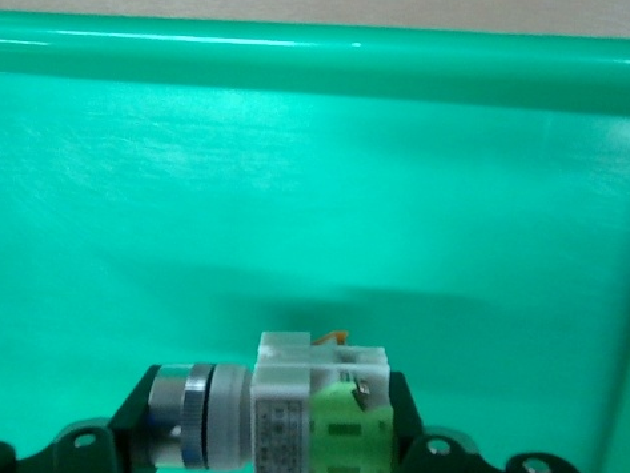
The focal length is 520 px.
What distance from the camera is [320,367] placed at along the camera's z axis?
0.434ft

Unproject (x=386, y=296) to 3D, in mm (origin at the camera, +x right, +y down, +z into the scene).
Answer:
(27, 22, 196)

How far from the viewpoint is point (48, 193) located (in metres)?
0.20

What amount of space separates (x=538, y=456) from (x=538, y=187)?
0.318 ft

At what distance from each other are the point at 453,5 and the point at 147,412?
152mm

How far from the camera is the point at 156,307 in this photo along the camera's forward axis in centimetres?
21.1

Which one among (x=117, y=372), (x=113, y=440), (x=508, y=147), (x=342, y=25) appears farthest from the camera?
(x=117, y=372)

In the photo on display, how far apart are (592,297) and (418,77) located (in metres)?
0.10

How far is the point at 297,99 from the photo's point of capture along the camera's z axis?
7.05 inches

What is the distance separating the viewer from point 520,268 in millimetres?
186

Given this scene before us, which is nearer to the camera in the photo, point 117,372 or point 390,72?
point 390,72

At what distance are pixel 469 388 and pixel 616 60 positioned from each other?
126 mm

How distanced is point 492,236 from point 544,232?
0.057 ft

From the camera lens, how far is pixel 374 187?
185 millimetres

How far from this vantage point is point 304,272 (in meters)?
0.20

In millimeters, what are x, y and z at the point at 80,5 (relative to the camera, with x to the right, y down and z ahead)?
(-84, -83, 181)

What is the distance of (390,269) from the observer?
19.3 cm

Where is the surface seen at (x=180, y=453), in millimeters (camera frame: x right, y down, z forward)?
(-34, 56, 133)

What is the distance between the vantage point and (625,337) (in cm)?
18.7

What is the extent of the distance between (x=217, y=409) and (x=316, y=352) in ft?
0.10

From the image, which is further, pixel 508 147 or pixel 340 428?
pixel 508 147

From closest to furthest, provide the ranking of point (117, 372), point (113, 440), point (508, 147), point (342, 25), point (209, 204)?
point (113, 440) → point (342, 25) → point (508, 147) → point (209, 204) → point (117, 372)

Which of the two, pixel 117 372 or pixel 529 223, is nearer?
pixel 529 223
